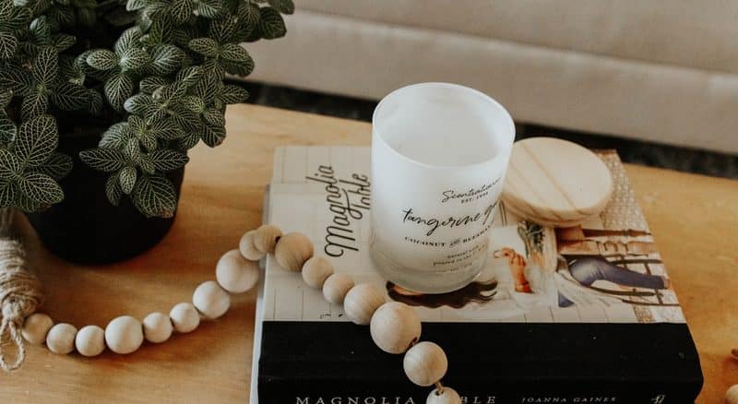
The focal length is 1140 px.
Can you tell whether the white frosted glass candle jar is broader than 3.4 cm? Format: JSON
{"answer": true}
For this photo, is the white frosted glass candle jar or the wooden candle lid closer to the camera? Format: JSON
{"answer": "white frosted glass candle jar"}
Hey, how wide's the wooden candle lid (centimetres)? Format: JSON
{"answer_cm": 7.0}
